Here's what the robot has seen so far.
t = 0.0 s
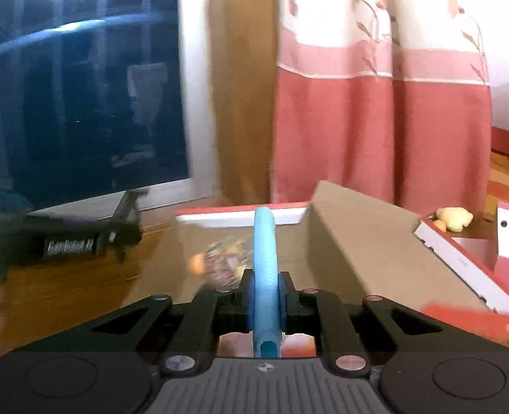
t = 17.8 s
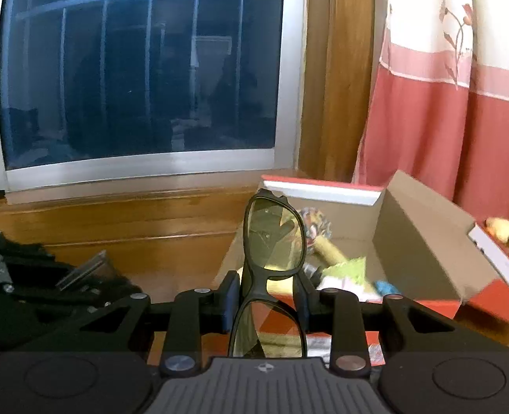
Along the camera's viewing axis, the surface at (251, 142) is 62.7 centimetres out.
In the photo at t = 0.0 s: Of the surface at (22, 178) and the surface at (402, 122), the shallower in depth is the surface at (22, 178).
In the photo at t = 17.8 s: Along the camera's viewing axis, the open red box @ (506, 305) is 20.8 centimetres out.
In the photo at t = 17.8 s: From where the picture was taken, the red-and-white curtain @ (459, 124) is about 49.5 centimetres away.
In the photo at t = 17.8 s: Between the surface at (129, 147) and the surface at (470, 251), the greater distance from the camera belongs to the surface at (129, 147).
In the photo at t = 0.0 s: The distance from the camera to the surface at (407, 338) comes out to 6.0 centimetres.
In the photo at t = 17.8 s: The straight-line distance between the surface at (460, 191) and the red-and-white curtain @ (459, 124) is 18.8 centimetres.
